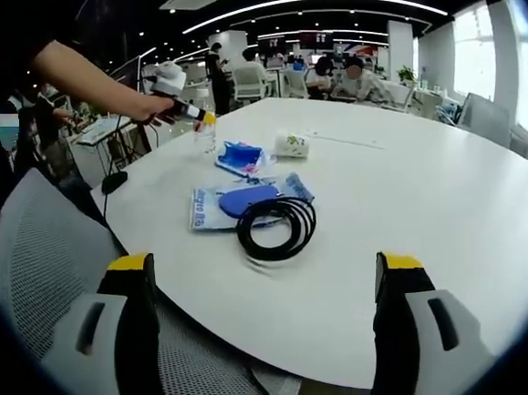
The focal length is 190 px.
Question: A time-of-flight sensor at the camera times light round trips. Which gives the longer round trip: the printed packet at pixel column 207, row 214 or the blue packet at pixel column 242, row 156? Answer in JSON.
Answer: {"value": "the blue packet"}

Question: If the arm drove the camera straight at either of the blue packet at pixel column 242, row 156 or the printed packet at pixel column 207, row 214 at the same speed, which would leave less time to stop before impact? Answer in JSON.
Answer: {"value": "the printed packet"}

